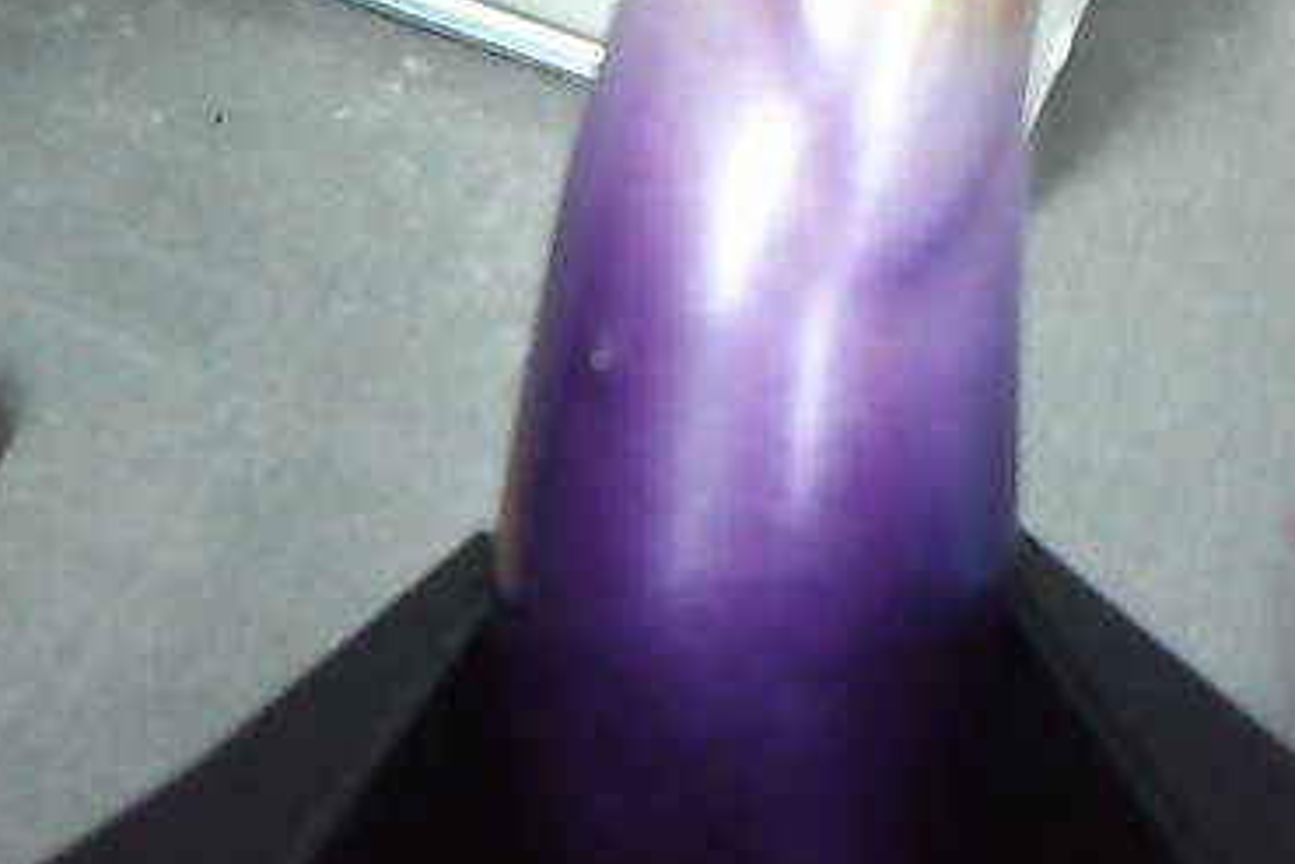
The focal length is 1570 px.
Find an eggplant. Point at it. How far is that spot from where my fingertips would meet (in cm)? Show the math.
Where the fingertips would meet: at (747, 580), depth: about 12.3 cm
Eggplant: at (796, 456), depth: about 8.9 cm
Forward = object depth - fingertip depth = 8.9 - 12.3 = -3.4 cm
Right of the fingertips: about 0.2 cm
Down from the fingertips: about -1.5 cm
Distance = sqrt(forward^2 + right^2 + down^2) = sqrt((-3.4)^2 + 0.2^2 + (-1.5)^2) = 3.7 cm
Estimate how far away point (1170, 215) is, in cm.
51.5
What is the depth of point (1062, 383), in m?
0.484
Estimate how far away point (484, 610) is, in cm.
10.6
